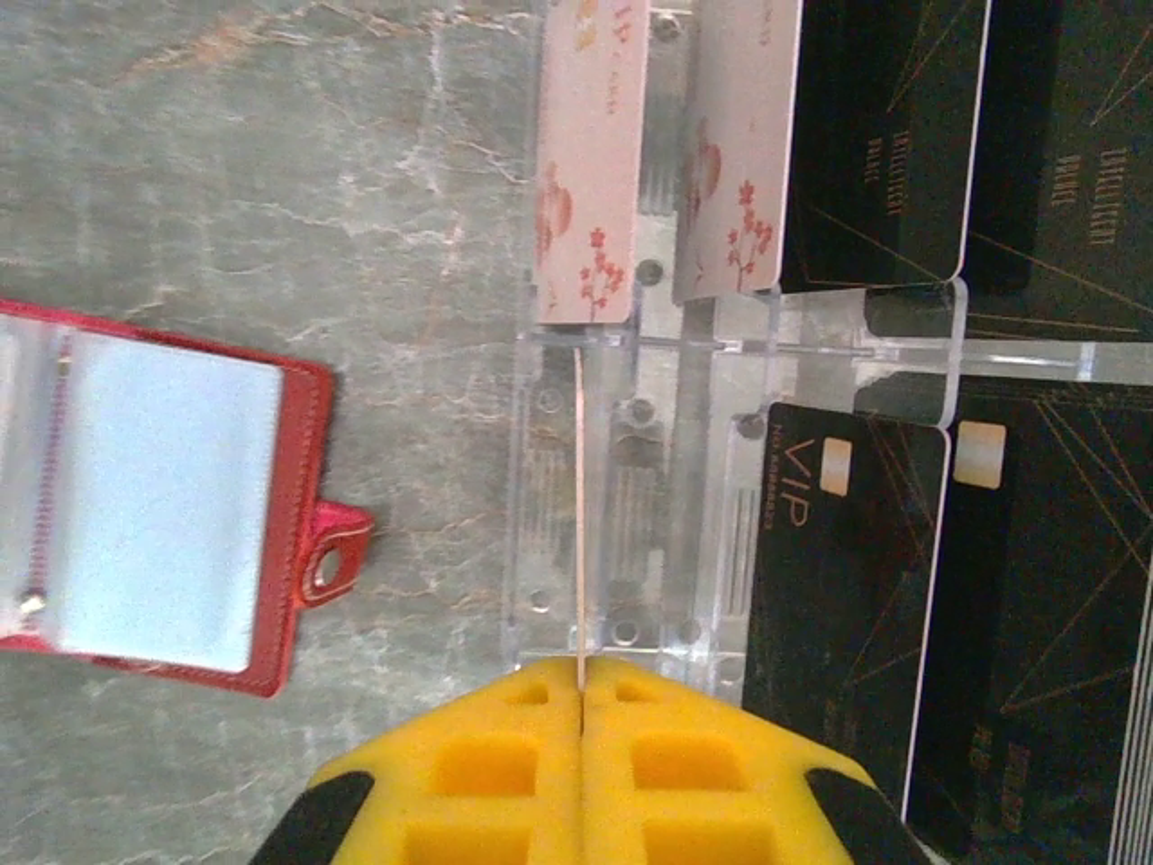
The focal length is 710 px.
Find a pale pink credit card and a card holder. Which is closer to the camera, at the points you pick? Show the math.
Pale pink credit card: pixel (730, 233), depth ~ 15.7 cm
Card holder: pixel (170, 539), depth ~ 21.3 cm
Compare the depths: 15.7 < 21.3
Closer to the camera: pale pink credit card
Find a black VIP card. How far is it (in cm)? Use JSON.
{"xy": [842, 584], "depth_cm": 14.1}
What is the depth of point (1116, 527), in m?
0.104
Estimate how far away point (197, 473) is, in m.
0.210
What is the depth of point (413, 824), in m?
0.058
